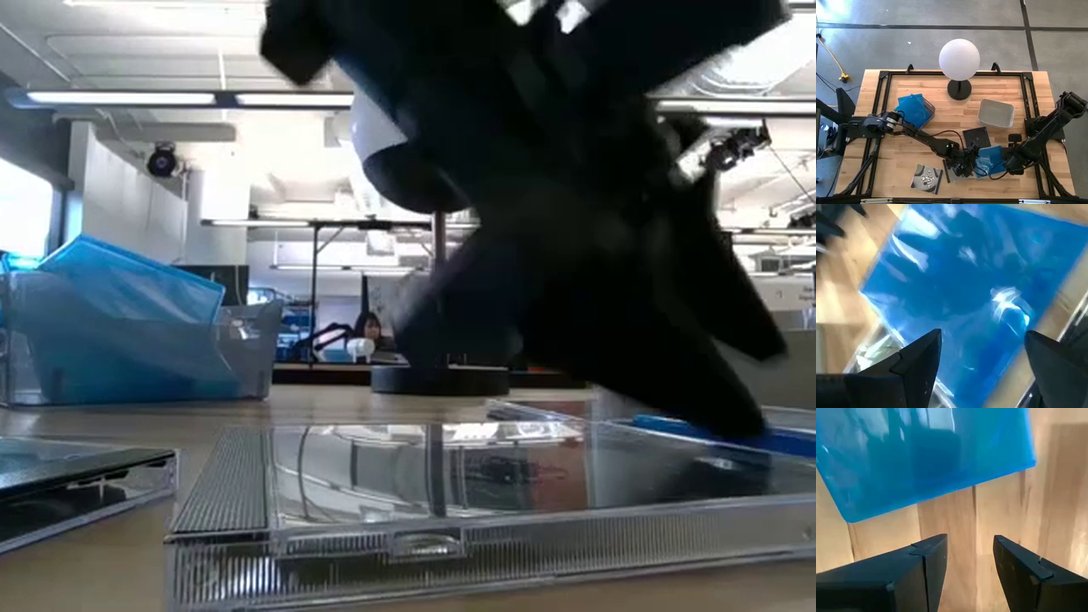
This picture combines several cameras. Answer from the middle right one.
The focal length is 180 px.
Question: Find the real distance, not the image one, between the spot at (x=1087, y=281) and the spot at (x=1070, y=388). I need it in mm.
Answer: It's about 94 millimetres.

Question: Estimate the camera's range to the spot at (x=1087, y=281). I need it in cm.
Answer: 12.2 centimetres.

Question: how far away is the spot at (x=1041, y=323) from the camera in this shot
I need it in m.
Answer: It's about 0.132 metres away.

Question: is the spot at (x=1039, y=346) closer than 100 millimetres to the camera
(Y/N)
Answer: Y.

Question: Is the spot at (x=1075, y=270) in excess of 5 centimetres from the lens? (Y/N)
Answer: Y.

